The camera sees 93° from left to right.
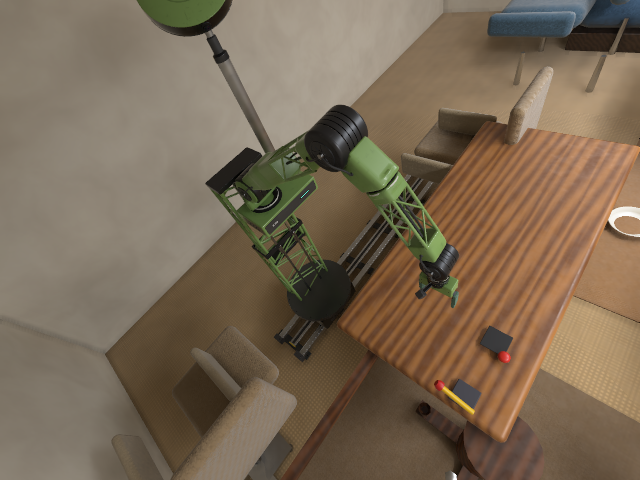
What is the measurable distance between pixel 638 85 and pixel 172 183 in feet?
14.277

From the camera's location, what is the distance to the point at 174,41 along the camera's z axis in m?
2.252

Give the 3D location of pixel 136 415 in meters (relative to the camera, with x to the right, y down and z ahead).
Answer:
(-1.406, 1.344, 2.331)

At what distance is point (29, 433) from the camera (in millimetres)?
1515

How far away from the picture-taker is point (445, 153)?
89.59 inches

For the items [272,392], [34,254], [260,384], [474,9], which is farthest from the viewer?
[474,9]

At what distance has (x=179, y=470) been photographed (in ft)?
3.697

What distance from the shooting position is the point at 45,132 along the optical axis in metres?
1.927

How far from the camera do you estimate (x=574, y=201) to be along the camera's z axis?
1531 mm

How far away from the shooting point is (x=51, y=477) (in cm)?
140.1

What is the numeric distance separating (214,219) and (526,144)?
268.5 centimetres

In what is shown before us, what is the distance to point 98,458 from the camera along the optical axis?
66.87 inches

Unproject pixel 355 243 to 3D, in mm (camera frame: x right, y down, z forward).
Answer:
(311, 31, 2666)

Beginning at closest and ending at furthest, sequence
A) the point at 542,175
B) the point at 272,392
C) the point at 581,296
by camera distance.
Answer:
1. the point at 272,392
2. the point at 542,175
3. the point at 581,296

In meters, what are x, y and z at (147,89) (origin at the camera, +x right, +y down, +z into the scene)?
(-1.272, -1.110, 2.244)

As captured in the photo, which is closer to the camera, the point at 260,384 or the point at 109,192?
the point at 260,384

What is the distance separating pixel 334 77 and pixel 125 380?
3.742 m

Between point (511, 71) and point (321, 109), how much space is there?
2200 mm

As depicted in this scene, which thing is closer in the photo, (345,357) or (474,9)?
(345,357)

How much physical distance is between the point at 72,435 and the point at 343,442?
154.7 cm

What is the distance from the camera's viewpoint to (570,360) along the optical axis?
1792 mm

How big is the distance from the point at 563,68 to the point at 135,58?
4.085m
